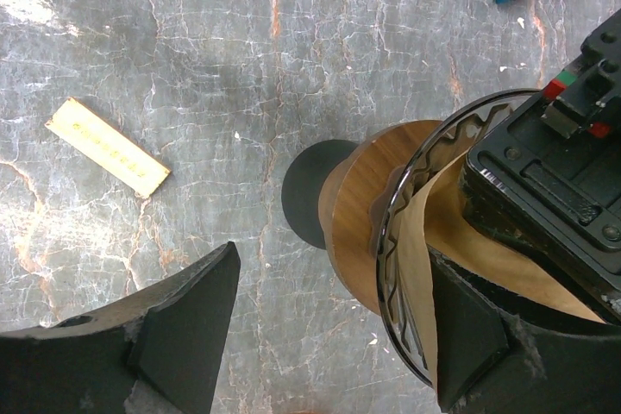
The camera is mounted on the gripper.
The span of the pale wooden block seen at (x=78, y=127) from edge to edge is 2.4 centimetres.
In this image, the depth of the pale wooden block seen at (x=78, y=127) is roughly 23.8 centimetres.
